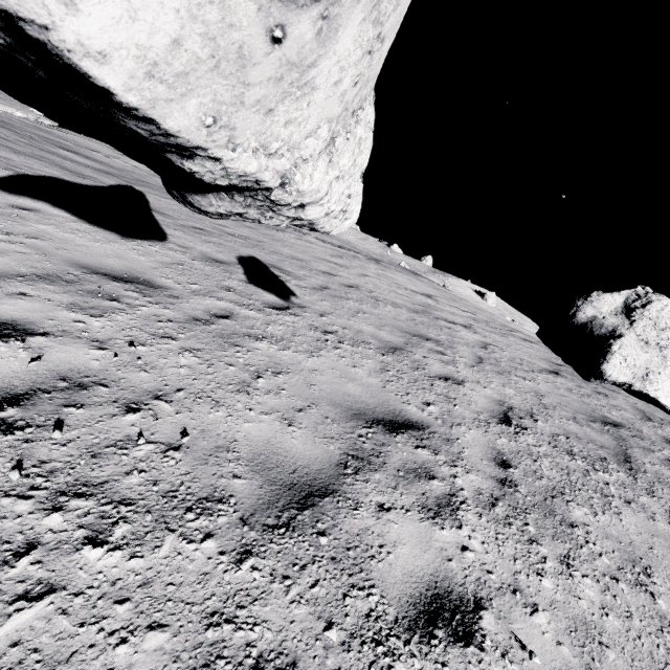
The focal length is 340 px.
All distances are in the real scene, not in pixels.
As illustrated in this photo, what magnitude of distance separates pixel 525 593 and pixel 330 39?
11.1ft

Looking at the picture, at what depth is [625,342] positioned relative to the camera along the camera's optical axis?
78.9 inches

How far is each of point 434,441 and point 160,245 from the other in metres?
6.15

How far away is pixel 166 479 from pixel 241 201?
189cm

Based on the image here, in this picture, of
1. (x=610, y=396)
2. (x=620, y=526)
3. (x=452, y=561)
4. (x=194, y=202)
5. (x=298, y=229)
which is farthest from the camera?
(x=298, y=229)

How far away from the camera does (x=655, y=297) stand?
2076 mm

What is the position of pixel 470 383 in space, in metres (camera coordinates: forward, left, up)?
(6.10, -2.47, -0.89)

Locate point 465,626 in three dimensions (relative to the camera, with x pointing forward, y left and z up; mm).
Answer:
(2074, -807, -1805)

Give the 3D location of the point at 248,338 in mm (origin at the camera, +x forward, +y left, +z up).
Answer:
(4484, 1156, -49)

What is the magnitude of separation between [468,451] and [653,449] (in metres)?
5.14

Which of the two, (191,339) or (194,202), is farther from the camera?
(191,339)

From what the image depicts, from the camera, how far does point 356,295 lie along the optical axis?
30.0 ft

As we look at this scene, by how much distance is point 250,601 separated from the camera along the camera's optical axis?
177 centimetres

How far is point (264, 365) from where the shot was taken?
3996 mm

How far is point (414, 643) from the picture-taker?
1883 mm

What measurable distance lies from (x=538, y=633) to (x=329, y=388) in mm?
2682

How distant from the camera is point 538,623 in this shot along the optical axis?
2279mm

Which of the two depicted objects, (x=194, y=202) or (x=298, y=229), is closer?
(x=194, y=202)

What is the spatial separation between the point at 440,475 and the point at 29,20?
3.71 metres

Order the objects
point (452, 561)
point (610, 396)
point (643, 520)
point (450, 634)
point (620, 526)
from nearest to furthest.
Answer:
1. point (450, 634)
2. point (452, 561)
3. point (620, 526)
4. point (643, 520)
5. point (610, 396)

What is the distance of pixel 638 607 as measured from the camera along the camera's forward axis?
274cm

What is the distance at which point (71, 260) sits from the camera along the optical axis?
4602 millimetres

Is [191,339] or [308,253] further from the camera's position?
[308,253]
